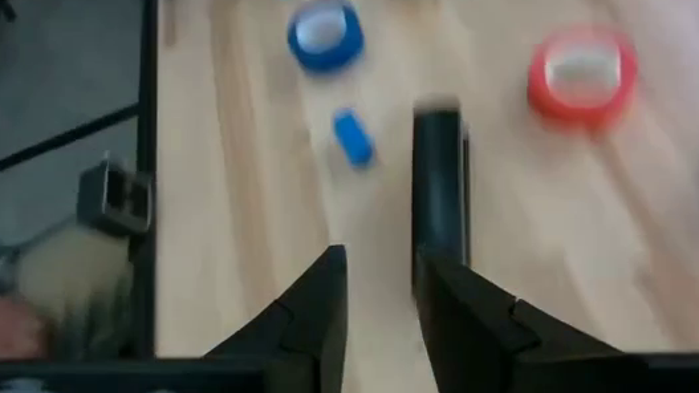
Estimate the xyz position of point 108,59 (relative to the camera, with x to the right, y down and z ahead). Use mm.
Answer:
(-1130, -642, 2007)

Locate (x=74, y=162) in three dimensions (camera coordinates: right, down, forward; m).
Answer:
(-1.127, -0.139, 1.760)

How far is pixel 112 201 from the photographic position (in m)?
0.314

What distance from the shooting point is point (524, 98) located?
299 millimetres

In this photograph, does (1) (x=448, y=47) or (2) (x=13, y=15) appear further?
(2) (x=13, y=15)

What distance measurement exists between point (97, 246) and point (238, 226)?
336 millimetres

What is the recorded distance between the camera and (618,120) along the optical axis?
273mm

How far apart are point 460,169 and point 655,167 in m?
0.119

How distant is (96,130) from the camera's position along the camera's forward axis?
5.923 feet

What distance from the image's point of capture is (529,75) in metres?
0.281

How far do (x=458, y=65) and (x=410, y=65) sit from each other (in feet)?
0.121

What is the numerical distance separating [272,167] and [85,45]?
2.278 meters

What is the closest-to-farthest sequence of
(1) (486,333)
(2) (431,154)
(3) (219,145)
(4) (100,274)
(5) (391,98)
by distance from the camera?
(1) (486,333) < (2) (431,154) < (5) (391,98) < (3) (219,145) < (4) (100,274)

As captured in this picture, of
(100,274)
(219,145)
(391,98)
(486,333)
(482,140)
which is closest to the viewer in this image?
(486,333)

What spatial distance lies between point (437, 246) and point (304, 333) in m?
0.177

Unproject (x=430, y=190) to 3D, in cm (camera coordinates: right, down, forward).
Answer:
(4.5, -0.3, 24.3)

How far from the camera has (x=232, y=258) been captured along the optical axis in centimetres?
31.7

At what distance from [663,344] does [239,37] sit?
403 mm

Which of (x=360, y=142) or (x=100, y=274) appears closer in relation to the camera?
(x=360, y=142)

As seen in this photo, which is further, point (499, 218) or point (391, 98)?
point (391, 98)

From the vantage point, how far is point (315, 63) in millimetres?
352

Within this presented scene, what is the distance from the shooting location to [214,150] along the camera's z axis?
365 mm

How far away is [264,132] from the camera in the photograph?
14.05 inches
